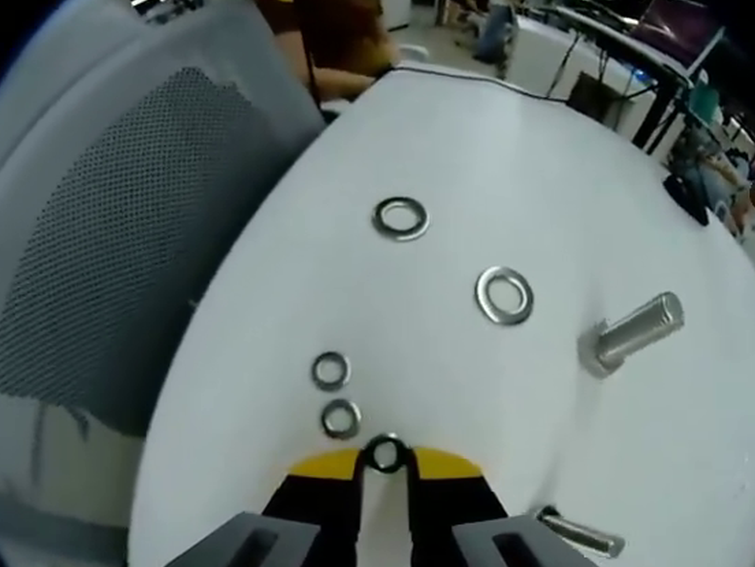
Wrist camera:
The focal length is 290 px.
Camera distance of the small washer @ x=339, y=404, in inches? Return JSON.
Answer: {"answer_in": 5.2}
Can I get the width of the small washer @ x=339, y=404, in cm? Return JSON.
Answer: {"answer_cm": 1.9}
